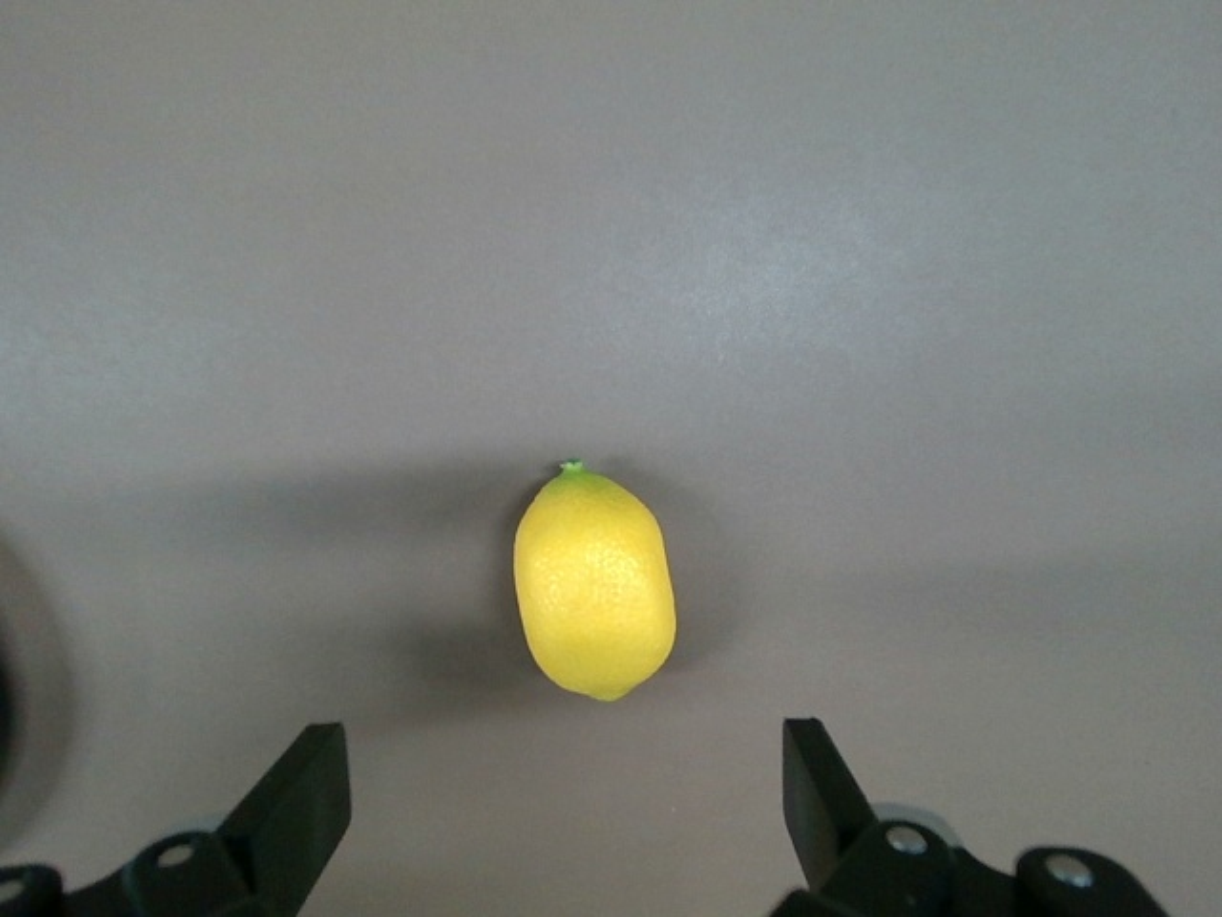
Taking its longest dimension, the lemon at (594, 583) measures about 3.7 inches.
The estimated width of the lemon at (594, 583) is 2.2 inches.
The lemon at (594, 583) lies at roughly 10.2 inches from the camera.
